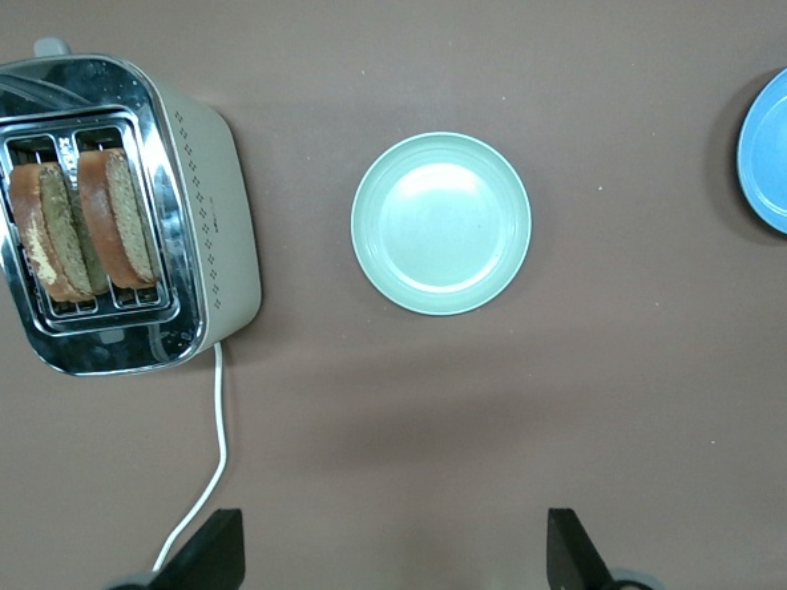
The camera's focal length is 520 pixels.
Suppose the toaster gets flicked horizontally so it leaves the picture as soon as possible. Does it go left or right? Left.
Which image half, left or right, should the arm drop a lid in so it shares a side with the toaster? Left.
